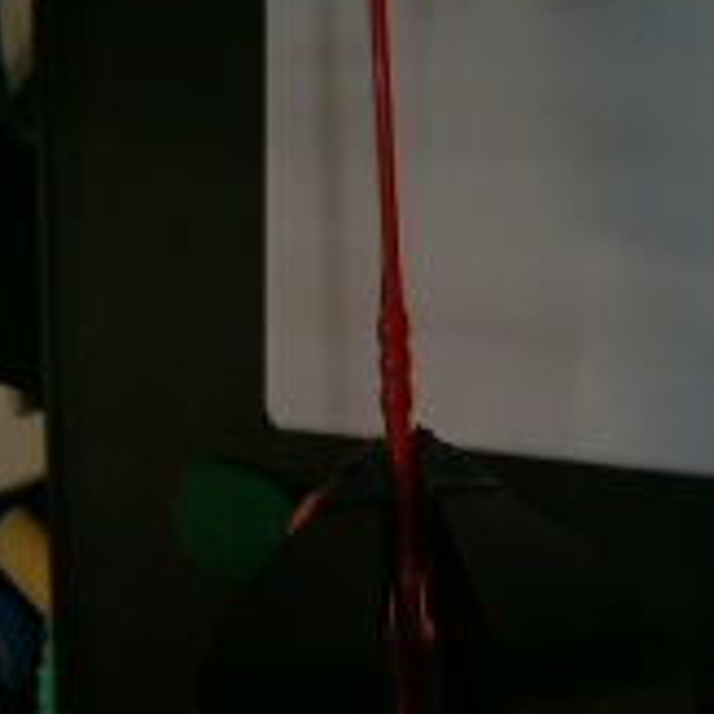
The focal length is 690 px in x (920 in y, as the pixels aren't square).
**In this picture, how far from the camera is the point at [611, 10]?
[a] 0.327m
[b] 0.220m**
b

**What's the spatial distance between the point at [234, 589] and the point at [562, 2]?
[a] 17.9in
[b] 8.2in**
b

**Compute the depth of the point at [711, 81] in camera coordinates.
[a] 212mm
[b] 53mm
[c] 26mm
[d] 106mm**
a

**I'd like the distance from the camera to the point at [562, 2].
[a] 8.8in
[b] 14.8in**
a

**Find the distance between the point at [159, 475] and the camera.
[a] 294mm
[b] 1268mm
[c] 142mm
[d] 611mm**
a

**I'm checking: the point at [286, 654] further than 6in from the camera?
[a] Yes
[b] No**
b

